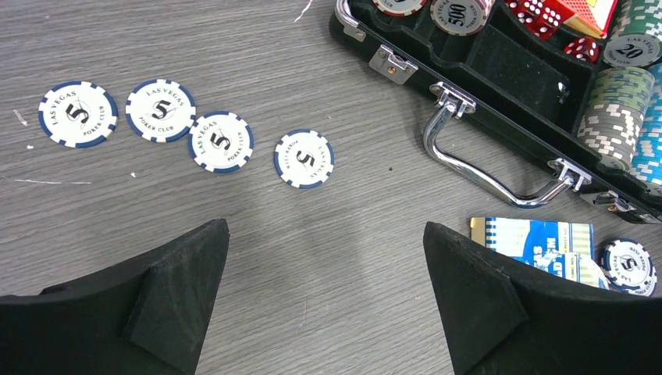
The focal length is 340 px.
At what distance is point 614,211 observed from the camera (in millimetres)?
255

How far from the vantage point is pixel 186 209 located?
206mm

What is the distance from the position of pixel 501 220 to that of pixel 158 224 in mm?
224

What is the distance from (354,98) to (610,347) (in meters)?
0.21

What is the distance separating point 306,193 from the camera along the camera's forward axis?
224mm

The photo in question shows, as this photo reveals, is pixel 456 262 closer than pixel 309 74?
Yes

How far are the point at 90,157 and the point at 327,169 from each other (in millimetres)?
142

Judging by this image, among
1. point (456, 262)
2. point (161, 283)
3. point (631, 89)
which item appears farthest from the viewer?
point (631, 89)

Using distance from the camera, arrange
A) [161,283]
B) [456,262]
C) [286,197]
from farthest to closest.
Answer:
[286,197] > [456,262] > [161,283]

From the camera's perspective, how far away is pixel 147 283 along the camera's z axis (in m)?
0.09

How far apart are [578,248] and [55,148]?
1.155 ft

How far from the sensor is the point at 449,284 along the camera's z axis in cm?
12.0

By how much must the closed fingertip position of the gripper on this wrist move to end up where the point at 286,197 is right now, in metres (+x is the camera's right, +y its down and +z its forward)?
(-0.026, -0.013, 0.072)

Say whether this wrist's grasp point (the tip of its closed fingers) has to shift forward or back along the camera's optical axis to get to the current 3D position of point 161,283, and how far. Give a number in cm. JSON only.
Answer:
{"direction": "back", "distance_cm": 5.7}

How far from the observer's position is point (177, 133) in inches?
8.17

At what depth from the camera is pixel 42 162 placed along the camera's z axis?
0.625 feet

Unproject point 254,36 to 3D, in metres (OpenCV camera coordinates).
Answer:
(-0.052, -0.103, 0.229)

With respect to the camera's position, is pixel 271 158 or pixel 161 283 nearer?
pixel 161 283

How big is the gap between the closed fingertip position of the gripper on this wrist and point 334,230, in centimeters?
7.7

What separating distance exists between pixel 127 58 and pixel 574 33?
13.06 inches

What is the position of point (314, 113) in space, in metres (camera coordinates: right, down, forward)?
(-0.011, -0.051, 0.233)

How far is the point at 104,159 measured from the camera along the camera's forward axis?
0.650 ft

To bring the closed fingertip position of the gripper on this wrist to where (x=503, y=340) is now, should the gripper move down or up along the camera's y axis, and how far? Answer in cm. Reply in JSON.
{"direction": "down", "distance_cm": 1.9}

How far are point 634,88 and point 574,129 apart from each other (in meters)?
0.05

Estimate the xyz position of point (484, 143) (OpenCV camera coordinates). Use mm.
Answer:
(120, -35, 262)

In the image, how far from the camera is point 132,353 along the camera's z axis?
0.08 meters

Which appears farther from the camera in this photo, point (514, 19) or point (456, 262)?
point (514, 19)
